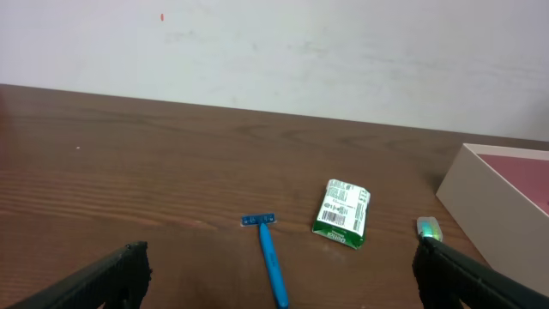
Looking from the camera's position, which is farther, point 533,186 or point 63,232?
point 533,186

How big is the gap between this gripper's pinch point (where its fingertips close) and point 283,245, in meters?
0.224

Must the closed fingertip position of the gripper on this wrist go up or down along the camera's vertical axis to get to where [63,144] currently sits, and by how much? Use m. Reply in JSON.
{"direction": "up", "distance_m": 0.050}

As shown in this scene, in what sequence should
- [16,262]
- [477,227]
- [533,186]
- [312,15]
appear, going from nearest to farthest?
[16,262] < [477,227] < [533,186] < [312,15]

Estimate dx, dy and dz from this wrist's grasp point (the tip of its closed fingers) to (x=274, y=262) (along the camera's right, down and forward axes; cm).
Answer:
(-0.1, 7.1, 17.7)

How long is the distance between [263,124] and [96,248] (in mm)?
359

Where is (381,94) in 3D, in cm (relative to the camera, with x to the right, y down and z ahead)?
(22.7, -13.2, 60.5)

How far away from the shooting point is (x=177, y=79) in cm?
58.4

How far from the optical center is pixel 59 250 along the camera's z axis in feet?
0.896

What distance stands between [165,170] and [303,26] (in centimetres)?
36.5

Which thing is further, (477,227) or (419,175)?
(419,175)

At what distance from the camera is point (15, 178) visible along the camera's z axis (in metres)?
0.353

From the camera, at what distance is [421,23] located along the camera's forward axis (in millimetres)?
529

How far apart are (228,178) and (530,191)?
46.1cm

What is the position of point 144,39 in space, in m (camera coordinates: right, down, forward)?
(-0.260, -0.227, 0.543)

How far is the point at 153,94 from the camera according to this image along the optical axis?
0.601 metres

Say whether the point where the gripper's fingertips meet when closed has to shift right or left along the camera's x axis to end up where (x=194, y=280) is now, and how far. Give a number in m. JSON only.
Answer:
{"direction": "left", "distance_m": 0.077}

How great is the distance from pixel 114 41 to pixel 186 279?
1.642 ft

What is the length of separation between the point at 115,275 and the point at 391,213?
36.4 centimetres

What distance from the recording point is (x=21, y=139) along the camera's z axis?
427 millimetres

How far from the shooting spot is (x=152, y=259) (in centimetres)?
27.6

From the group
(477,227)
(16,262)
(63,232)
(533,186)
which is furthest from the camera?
(533,186)

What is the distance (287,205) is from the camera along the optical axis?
367 millimetres

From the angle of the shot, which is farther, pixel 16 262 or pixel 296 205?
pixel 296 205

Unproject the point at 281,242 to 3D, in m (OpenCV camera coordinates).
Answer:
(0.005, 0.098, 0.314)

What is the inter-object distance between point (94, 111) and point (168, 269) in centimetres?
40.8

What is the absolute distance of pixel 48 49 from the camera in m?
0.550
